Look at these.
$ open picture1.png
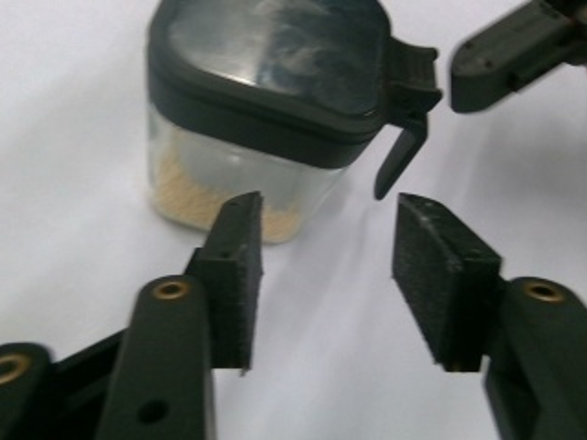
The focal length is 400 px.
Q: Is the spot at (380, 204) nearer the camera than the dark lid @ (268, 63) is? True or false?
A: False
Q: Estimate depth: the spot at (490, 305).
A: Around 0.076 m
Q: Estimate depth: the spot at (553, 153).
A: Around 0.285 m
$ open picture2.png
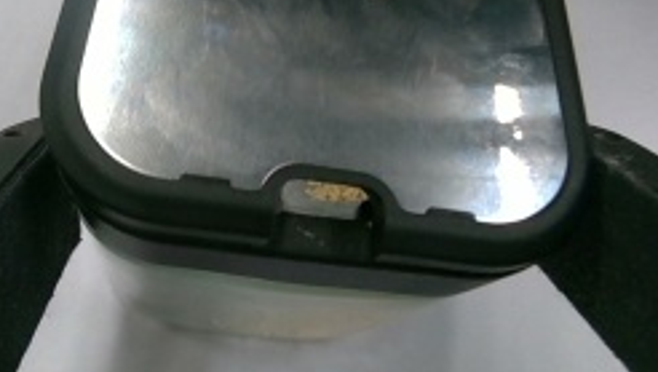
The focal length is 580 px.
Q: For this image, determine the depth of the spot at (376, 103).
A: Around 0.073 m
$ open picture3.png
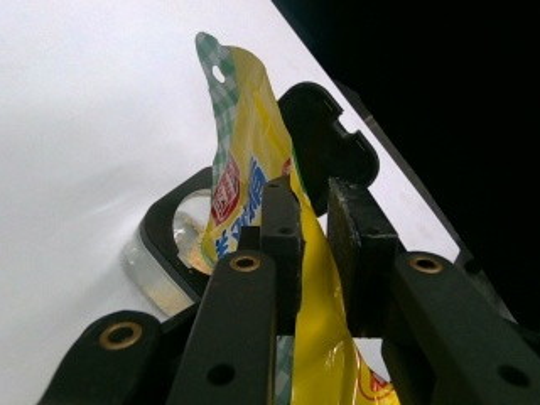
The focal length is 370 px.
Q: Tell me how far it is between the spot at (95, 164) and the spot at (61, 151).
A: Around 0.025 m
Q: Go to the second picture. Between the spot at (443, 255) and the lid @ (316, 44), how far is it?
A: Around 0.032 m
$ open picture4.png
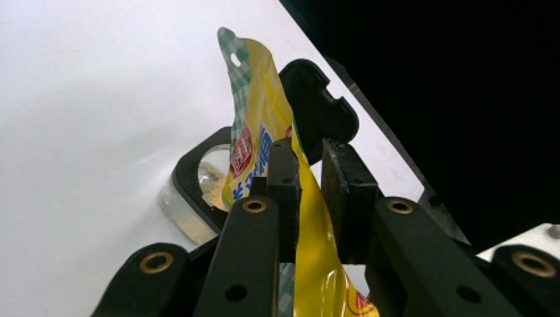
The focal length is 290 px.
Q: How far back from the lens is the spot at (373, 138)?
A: Around 0.462 m
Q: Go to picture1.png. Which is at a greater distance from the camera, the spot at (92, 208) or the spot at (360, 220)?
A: The spot at (360, 220)
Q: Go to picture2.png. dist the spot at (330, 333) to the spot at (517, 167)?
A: Around 0.082 m
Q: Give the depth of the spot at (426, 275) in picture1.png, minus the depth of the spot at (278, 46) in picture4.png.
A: -0.342 m
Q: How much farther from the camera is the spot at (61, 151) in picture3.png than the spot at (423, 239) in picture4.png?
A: 0.214 m
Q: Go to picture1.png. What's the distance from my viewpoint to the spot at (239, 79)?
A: Around 0.108 m
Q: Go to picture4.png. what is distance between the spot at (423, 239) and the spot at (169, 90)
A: Around 0.310 m
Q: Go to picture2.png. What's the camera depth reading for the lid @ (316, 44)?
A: Around 0.074 m
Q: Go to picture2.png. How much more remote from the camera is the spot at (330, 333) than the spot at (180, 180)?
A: Around 0.080 m
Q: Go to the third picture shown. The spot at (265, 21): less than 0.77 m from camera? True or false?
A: True
